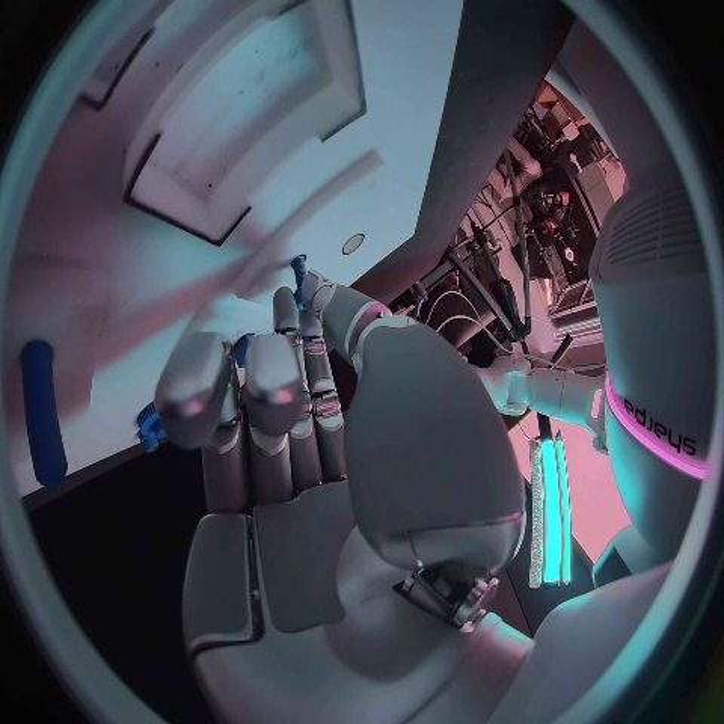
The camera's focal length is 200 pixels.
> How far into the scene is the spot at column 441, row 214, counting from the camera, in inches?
Roughly 9.6 inches.
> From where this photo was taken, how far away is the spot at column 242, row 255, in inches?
Roughly 3.8 inches.
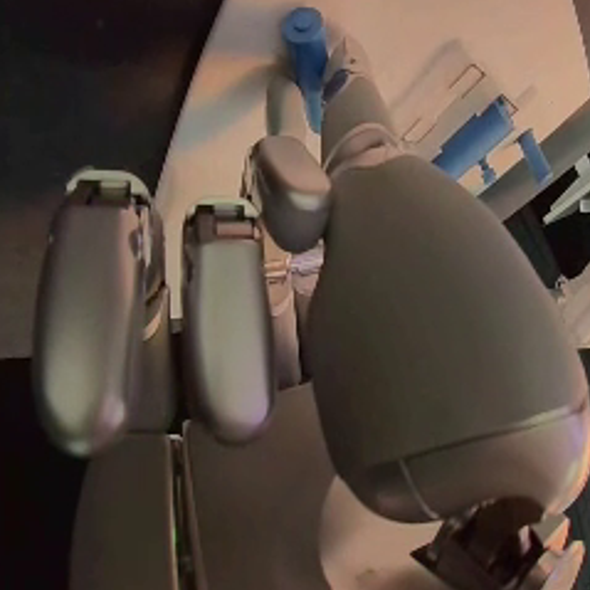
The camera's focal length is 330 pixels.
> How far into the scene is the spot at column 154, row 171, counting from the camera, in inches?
Roughly 5.8 inches.
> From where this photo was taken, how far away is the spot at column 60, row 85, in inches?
Roughly 3.7 inches.
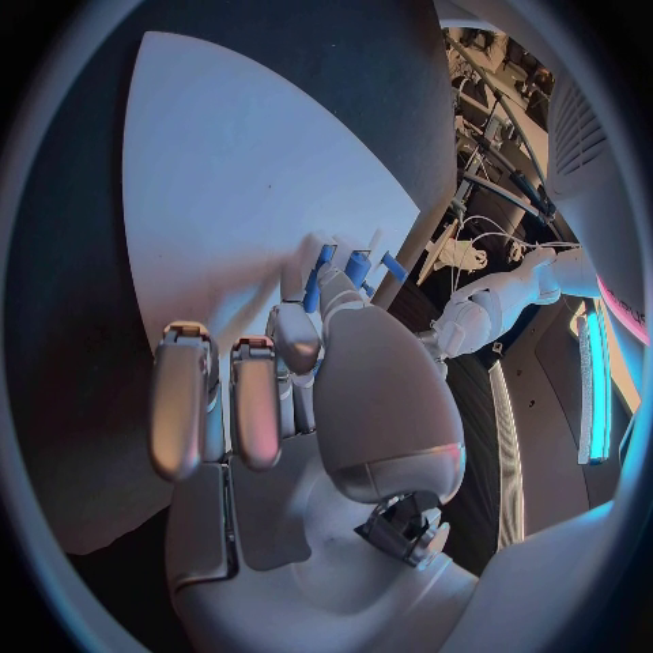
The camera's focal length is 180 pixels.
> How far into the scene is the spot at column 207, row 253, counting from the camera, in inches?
Roughly 3.0 inches.
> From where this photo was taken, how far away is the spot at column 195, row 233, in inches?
Roughly 2.6 inches.
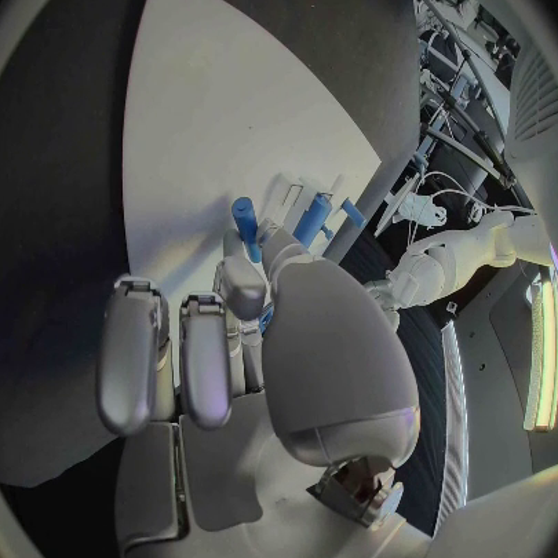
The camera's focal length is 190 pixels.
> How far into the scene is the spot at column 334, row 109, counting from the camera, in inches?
Roughly 5.0 inches.
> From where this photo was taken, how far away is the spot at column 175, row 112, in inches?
Roughly 2.4 inches.
